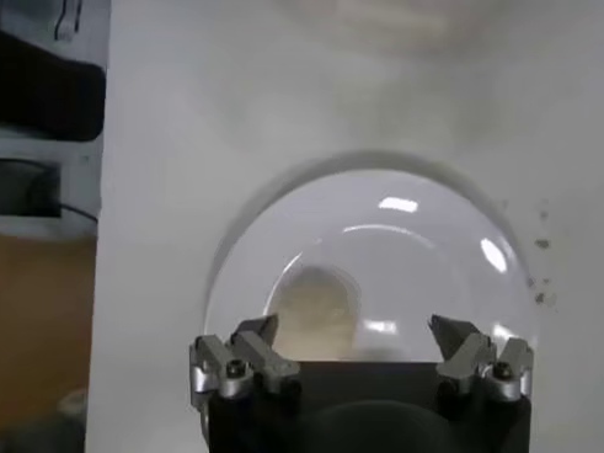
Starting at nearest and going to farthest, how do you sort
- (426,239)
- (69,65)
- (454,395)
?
(454,395), (426,239), (69,65)

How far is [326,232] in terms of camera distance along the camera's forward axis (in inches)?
15.13

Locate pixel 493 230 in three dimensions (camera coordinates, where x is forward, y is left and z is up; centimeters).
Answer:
(36.3, -18.0, -0.4)

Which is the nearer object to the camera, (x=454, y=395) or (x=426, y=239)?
(x=454, y=395)

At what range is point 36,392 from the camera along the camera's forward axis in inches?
44.42

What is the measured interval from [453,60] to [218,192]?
10.72 inches

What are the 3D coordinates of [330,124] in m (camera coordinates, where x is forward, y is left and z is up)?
(0.399, -0.029, 0.101)

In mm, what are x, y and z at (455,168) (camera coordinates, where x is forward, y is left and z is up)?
(397, -156, 59)

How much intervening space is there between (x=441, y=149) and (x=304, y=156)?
0.454ft

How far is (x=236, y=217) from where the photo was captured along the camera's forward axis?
0.40 meters

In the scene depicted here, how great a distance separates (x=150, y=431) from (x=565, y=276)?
436 millimetres

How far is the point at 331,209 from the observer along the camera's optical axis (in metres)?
0.38

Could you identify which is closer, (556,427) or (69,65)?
(556,427)

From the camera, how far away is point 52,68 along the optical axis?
0.83 metres

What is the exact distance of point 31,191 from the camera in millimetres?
921

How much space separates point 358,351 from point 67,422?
3.270 ft

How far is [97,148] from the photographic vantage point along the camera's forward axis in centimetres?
90.1

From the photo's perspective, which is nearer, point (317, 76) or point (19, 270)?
point (317, 76)

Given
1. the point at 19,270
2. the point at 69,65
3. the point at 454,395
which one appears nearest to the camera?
the point at 454,395

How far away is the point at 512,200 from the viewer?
1.297 feet

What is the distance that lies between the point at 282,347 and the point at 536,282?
0.870 feet

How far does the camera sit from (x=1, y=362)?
1.13m

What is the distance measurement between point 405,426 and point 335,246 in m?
0.27
